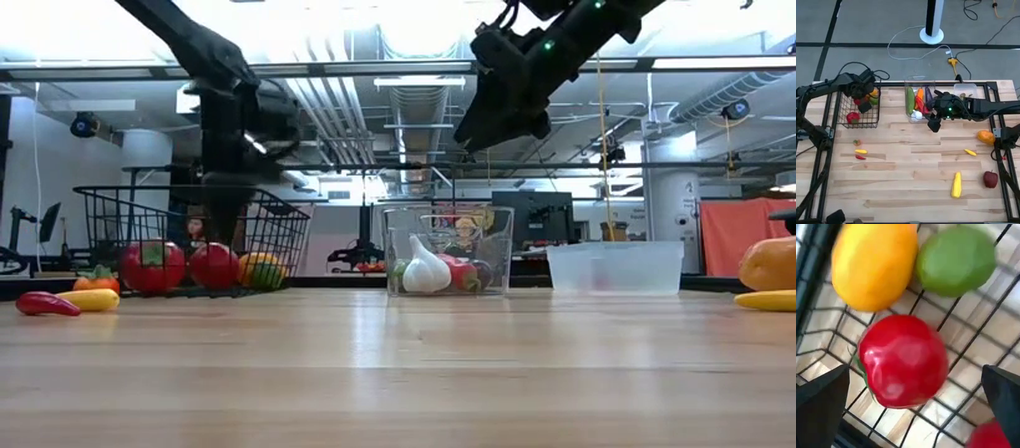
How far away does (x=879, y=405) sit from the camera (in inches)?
8.43

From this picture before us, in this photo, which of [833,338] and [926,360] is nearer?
[926,360]

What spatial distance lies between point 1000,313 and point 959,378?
0.065 m

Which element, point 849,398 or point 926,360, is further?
point 849,398

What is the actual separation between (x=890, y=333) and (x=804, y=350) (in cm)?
14.3

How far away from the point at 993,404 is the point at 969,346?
0.267ft

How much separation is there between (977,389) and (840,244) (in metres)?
0.158

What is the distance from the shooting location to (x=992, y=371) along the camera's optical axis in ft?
0.324

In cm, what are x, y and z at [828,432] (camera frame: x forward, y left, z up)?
(8.0, 3.3, -4.0)

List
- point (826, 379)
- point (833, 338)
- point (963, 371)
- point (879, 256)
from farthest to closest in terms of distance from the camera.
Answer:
1. point (833, 338)
2. point (963, 371)
3. point (879, 256)
4. point (826, 379)

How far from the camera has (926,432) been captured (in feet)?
0.675

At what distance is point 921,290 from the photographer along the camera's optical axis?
0.569 feet

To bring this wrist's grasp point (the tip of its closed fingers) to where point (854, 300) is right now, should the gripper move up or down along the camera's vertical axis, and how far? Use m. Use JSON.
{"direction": "up", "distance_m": 0.044}

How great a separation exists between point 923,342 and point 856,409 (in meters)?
0.142

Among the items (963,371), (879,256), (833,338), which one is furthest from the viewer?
(833,338)

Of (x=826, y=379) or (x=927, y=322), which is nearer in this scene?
(x=826, y=379)

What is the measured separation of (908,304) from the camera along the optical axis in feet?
0.588

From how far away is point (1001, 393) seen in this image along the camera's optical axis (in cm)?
9.1

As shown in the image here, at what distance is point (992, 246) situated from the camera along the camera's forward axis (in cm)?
12.4

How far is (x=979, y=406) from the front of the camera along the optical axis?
0.184 meters

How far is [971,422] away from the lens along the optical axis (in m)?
0.190

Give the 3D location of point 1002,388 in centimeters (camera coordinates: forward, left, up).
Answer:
(9.0, -4.2, -2.3)

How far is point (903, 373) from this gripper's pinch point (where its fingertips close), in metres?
0.014

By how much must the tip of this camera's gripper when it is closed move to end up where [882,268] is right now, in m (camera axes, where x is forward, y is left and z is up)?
(0.013, 0.021, 0.061)

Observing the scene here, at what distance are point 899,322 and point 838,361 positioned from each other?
112mm

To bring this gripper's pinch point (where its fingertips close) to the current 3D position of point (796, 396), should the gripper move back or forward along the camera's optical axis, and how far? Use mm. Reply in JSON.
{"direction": "back", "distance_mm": 41}

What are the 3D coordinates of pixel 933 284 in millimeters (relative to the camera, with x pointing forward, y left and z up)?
(131, -16, 33)
